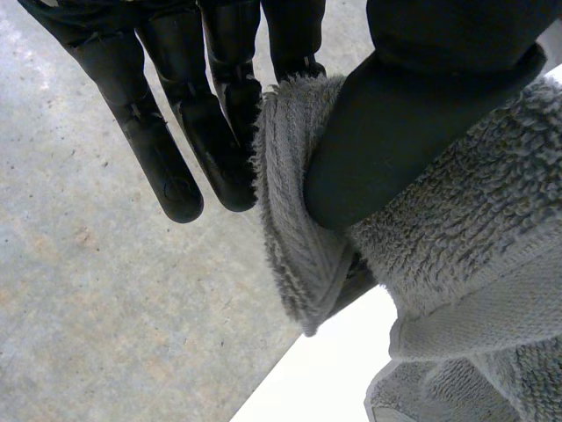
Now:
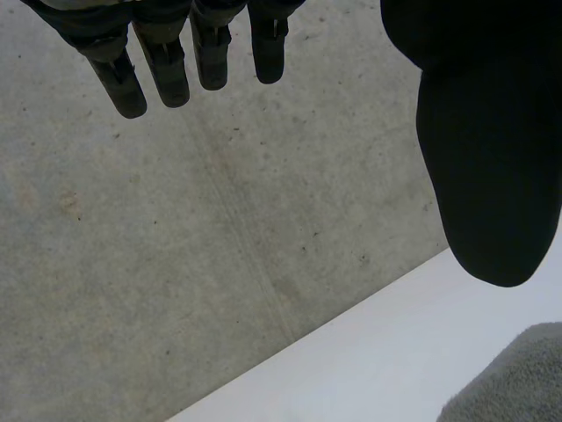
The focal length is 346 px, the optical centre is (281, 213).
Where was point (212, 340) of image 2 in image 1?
[258, 319]
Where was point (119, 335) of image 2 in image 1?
[173, 342]
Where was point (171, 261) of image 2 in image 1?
[196, 260]
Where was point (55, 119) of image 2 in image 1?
[44, 167]
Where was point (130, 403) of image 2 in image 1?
[205, 401]
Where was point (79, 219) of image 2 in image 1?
[98, 249]
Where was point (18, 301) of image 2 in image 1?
[68, 342]
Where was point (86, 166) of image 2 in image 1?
[87, 200]
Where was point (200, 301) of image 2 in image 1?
[235, 287]
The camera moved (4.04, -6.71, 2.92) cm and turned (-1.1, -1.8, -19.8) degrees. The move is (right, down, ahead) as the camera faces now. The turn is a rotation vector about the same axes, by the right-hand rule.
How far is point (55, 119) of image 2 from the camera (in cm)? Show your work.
In image 1: (44, 167)
Lens distortion: small
Without the rotation = (44, 167) rotated by (1.1, 1.8, 19.8) degrees = (88, 87)
Parallax in x = 88 - 55 = 33 px
Pixels from centre = 88 - 281 = -193 px
Depth = (focal length * move right - pixels from centre * move ahead) / parallax = (346 * 4.04 - (-193) * 2.92) / 33 = (1397.84 - (-563.56)) / 33 = 1961.4 / 33 = 59.4 cm
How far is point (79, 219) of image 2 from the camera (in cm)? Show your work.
In image 1: (98, 249)
Lens distortion: small
Without the rotation = (98, 249) rotated by (1.1, 1.8, 19.8) degrees = (111, 181)
Parallax in y = 181 - 219 = -38 px
Pixels from centre = 181 - 213 = -32 px
Depth = (focal length * move down - pixels from centre * move ahead) / parallax = (346 * (-6.71) - (-32) * 2.92) / (-38) = (-2321.66 - (-93.44)) / (-38) = -2228.22 / (-38) = 58.6 cm
